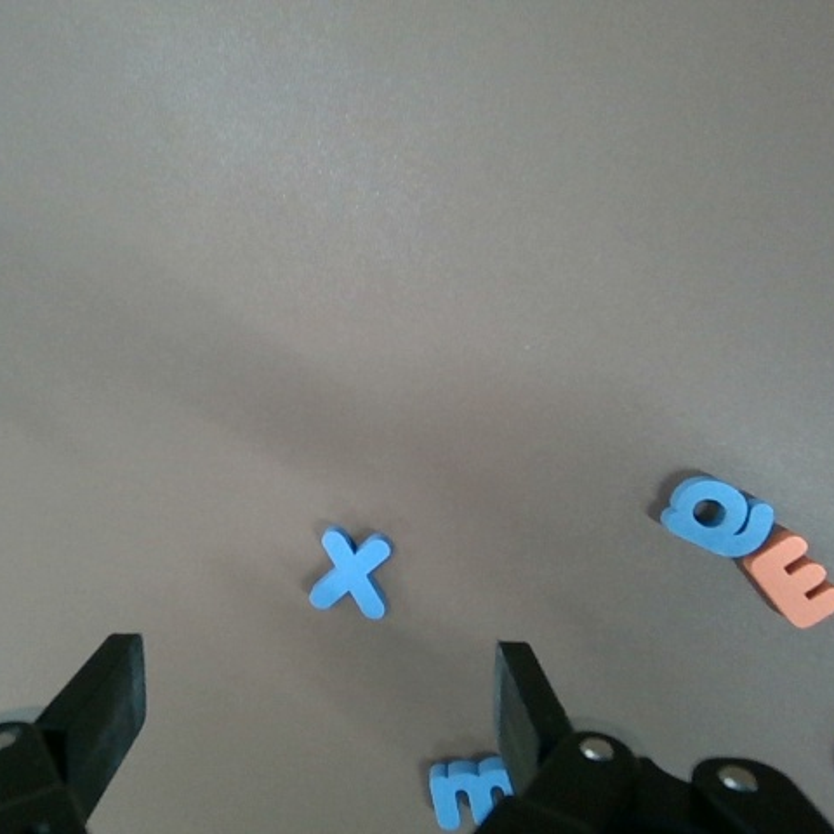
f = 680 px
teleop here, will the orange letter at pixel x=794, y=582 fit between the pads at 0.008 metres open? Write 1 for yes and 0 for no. 0
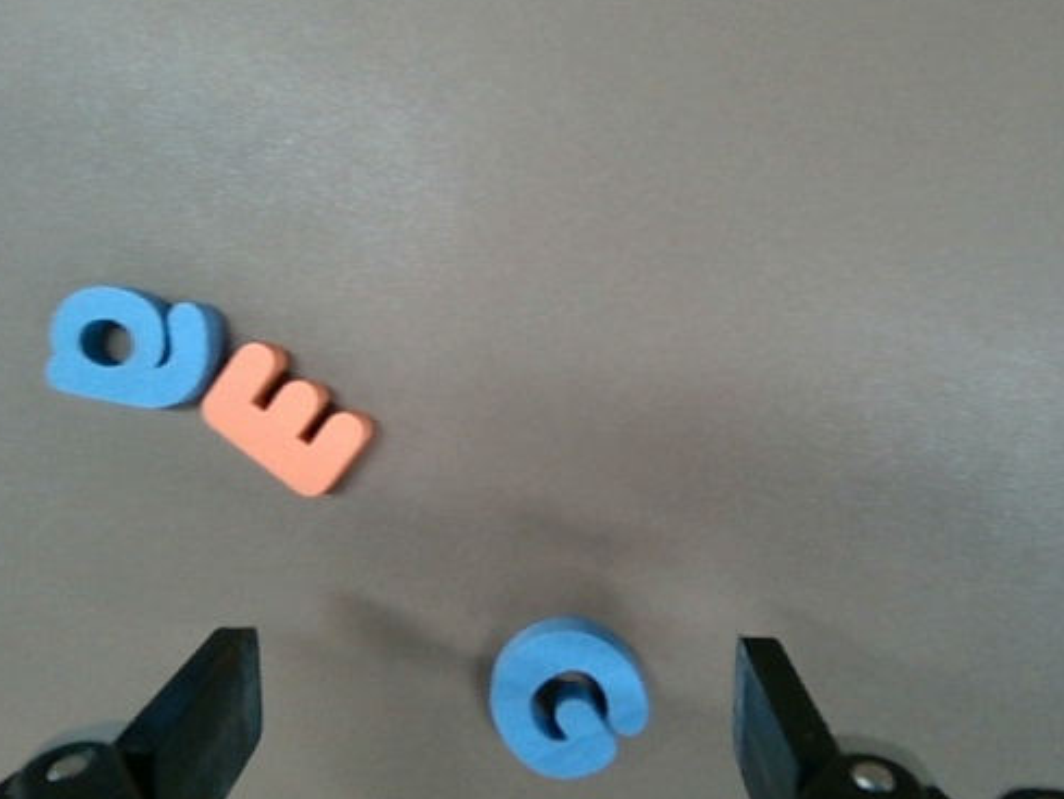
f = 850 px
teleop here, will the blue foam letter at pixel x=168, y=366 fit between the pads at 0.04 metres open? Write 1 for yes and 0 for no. 1
